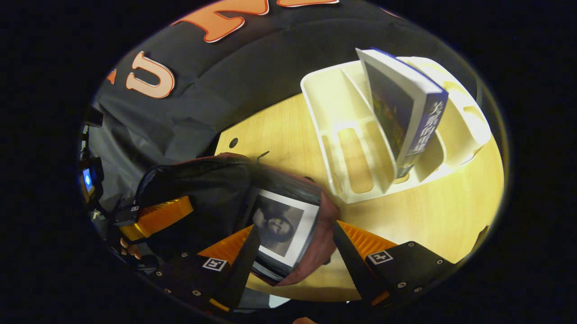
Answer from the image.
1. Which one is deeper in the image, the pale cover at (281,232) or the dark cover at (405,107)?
pale cover
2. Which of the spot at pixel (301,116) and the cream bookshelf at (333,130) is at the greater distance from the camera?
spot at pixel (301,116)
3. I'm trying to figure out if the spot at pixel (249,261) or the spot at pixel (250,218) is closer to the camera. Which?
spot at pixel (249,261)
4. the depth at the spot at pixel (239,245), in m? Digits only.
0.099
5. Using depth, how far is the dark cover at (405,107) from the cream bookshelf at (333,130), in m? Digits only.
0.250
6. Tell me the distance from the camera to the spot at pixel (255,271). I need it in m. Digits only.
0.239
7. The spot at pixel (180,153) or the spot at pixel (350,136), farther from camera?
spot at pixel (180,153)
